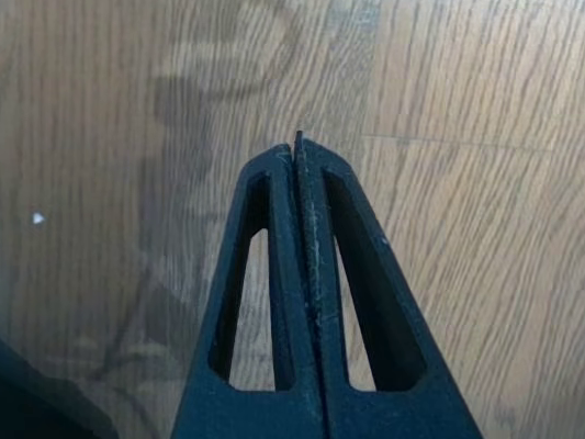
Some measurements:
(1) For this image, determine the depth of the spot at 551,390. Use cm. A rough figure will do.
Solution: 56
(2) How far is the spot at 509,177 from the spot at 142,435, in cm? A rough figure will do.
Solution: 35
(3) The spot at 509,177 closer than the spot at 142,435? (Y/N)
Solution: Y
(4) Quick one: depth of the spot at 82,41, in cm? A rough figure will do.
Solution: 43
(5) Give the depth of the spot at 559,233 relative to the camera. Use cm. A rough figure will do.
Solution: 49
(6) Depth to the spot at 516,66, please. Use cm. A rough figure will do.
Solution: 44
